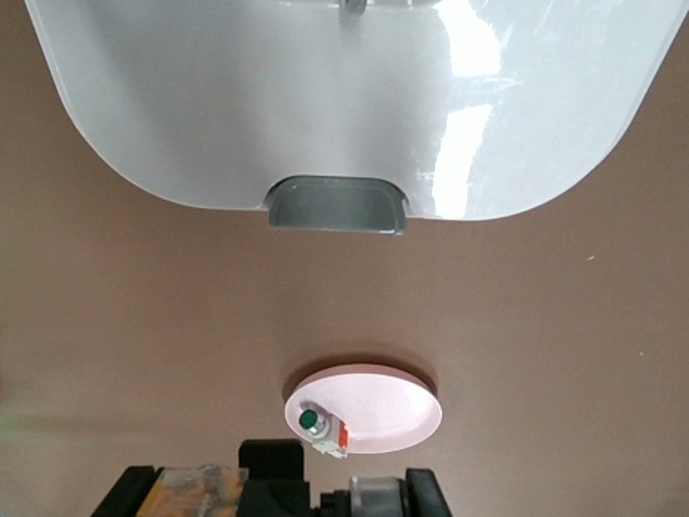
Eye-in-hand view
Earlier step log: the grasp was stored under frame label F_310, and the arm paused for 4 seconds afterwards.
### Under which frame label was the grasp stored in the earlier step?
The grasp was stored under frame label F_310.

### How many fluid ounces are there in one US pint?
16 fluid ounces

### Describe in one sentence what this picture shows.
A gripper's view of a brown surface with a pale pink plate holding a small white and orange-red item with a dark green round top, and a glossy light grey object with a dark grey tab at the top of the frame.

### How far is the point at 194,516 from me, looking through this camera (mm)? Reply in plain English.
From the lens, the point at 194,516 is about 126 mm away.

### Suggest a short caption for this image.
Gripper above a pale pink plate

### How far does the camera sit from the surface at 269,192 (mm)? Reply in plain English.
In this image, the depth of the surface at 269,192 is roughly 260 mm.

